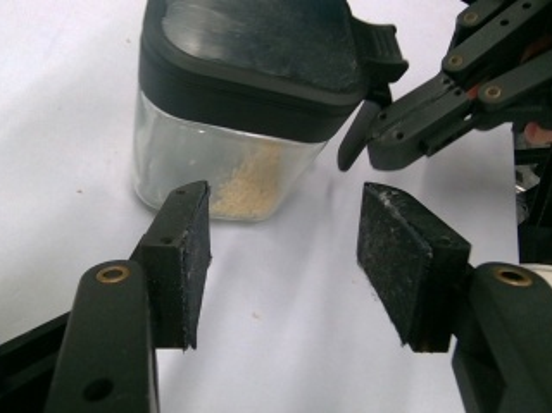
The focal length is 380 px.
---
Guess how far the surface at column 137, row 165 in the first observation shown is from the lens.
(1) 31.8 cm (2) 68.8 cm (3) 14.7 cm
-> (3)
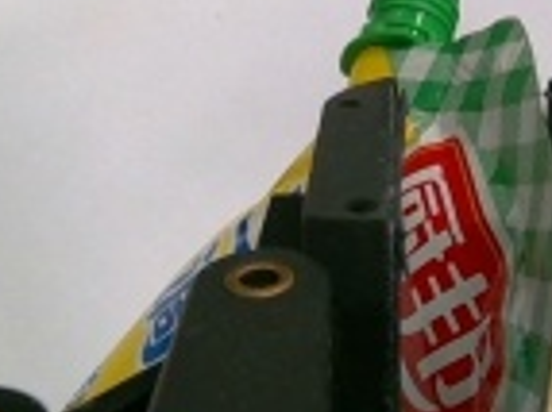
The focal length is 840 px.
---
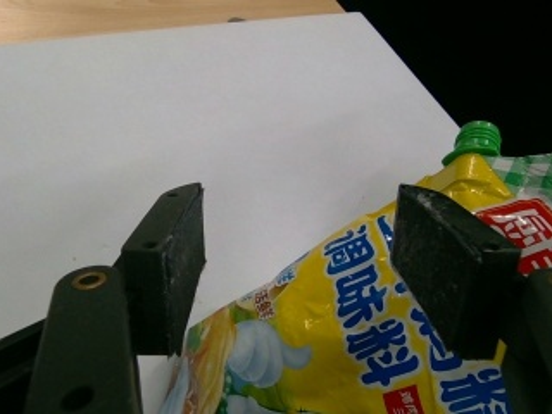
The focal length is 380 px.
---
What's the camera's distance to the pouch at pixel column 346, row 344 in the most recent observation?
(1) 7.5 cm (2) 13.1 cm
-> (2)
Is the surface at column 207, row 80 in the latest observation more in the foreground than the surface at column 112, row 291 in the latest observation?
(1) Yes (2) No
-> (2)
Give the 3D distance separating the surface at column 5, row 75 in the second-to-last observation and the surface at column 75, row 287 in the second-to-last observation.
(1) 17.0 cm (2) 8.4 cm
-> (2)
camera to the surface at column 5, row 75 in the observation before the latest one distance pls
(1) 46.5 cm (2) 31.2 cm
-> (2)
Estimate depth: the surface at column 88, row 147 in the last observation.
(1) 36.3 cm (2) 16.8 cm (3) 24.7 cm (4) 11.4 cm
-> (3)
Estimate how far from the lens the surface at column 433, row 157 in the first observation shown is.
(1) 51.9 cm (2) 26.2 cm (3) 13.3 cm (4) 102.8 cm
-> (2)
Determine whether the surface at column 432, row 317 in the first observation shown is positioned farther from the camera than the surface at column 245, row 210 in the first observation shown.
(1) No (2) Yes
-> (1)
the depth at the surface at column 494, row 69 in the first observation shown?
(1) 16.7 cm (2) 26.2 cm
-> (1)
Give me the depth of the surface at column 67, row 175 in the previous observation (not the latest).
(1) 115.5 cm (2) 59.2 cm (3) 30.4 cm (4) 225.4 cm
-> (3)
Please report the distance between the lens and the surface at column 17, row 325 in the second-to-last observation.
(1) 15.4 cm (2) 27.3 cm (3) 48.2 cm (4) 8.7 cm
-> (2)
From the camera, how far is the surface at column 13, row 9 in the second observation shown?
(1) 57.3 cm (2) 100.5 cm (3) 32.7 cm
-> (3)
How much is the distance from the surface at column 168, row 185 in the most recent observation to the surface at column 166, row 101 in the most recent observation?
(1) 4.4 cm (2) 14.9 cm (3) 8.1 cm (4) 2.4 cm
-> (3)
